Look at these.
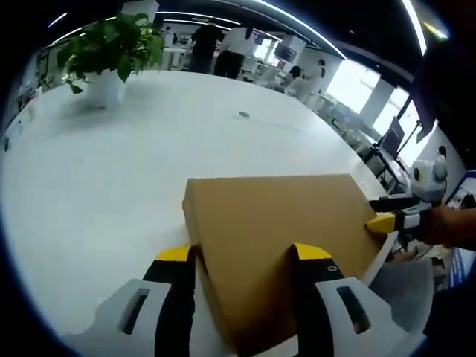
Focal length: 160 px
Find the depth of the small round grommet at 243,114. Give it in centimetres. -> About 50.5 cm.
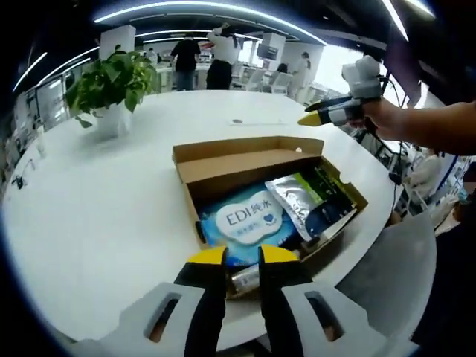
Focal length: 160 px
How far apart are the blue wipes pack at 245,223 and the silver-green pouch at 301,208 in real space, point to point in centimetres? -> About 9.0 cm.
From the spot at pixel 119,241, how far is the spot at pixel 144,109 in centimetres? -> About 66.1 cm.
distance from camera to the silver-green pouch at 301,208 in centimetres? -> About 23.2 cm.
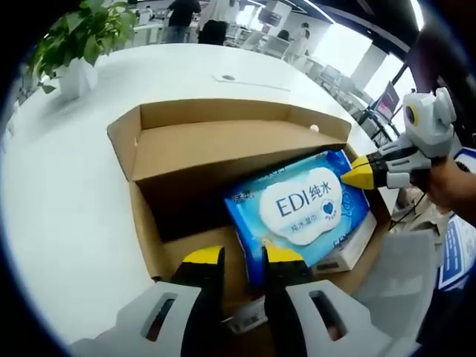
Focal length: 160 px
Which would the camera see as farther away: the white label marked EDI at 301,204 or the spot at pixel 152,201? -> The white label marked EDI at 301,204.
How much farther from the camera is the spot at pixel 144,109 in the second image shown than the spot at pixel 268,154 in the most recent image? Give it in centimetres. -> 46.3 cm.
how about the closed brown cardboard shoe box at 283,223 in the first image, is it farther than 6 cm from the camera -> Yes.
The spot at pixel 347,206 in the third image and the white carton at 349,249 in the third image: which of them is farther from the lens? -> The spot at pixel 347,206 in the third image.
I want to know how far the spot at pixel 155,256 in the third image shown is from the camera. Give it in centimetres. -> About 7.5 cm.
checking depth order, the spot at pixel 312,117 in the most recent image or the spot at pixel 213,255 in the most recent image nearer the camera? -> The spot at pixel 213,255 in the most recent image.
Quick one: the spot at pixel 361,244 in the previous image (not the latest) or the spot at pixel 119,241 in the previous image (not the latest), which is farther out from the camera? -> The spot at pixel 361,244 in the previous image (not the latest).
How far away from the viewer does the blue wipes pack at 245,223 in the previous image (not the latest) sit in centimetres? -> About 23.1 cm.
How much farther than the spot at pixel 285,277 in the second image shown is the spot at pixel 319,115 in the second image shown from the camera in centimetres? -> About 19.1 cm.
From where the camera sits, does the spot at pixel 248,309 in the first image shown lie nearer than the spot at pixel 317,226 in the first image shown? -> Yes.
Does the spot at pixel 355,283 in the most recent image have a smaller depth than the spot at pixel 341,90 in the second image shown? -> Yes.
